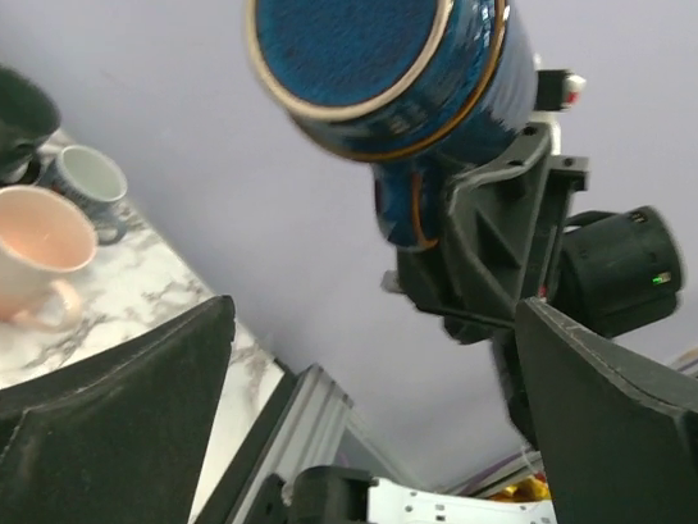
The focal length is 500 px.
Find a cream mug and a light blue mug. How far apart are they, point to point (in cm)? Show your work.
Cream mug: at (37, 235), depth ≈ 45.7 cm
Light blue mug: at (80, 173), depth ≈ 50.2 cm
Gap across the image ≈ 6.4 cm
Depth gap = 50.2 - 45.7 = 4.5 cm
Straight-line distance = √(gap across the image² + depth gap²) = √(6.4² + 4.5²) = 7.8 cm
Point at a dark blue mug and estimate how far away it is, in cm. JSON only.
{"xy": [387, 41], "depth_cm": 11.7}
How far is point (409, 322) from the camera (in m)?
0.718
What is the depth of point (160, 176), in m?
0.691
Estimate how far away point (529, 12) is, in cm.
55.6
